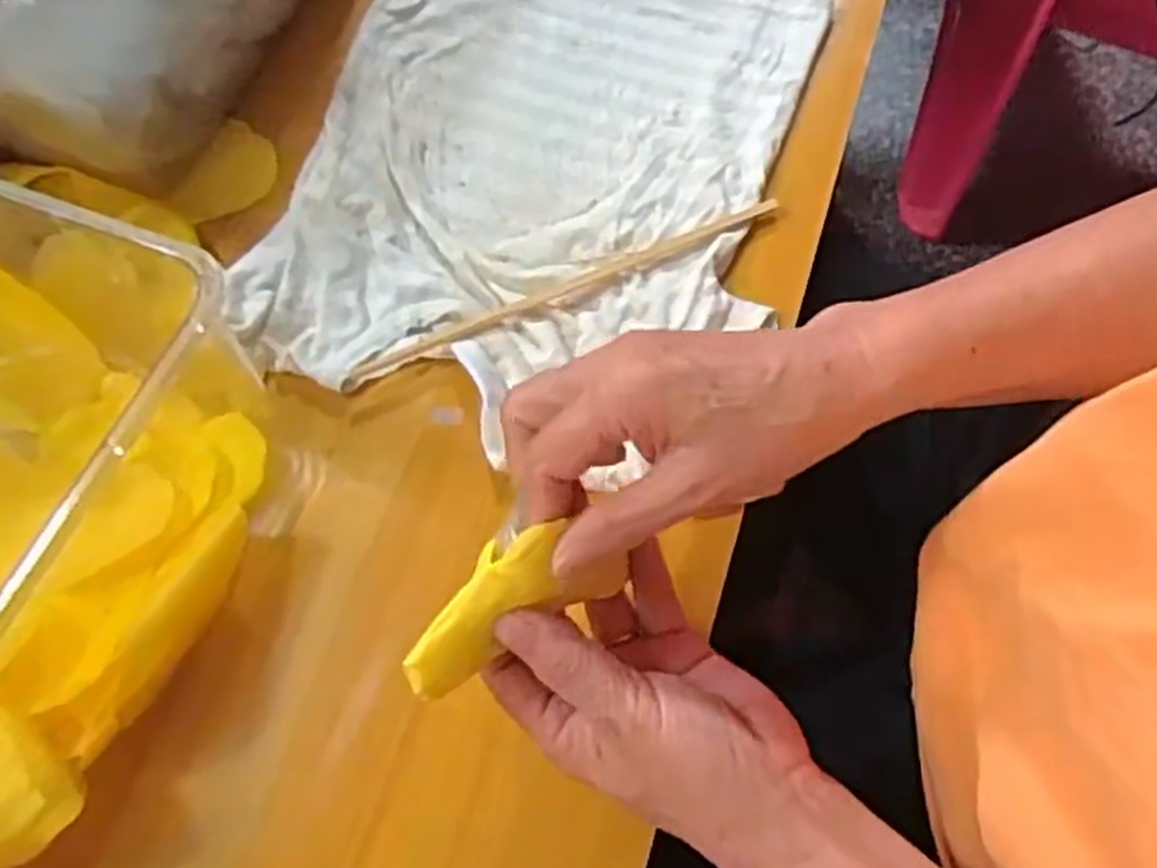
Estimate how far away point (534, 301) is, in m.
0.467
